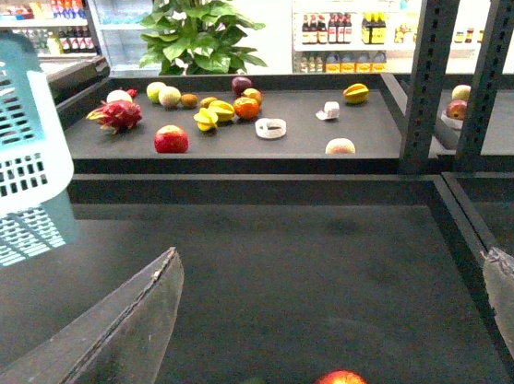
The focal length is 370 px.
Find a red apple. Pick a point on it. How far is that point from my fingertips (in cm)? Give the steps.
Where the fingertips would meet: pixel (324, 257), depth ~ 10.0 cm
Red apple: pixel (171, 140), depth ~ 111.4 cm
Ahead = object depth - fingertip depth = 111.4 - 10.0 = 101.4 cm
Right of the fingertips ~ -38.7 cm
Down from the fingertips ~ -12.7 cm
Total distance = sqrt(ahead**2 + right**2 + down**2) = sqrt(101.4**2 + (-38.7)**2 + (-12.7)**2) = 109.3 cm
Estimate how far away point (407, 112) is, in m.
0.832
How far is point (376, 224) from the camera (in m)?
0.826
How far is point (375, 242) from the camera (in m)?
0.773
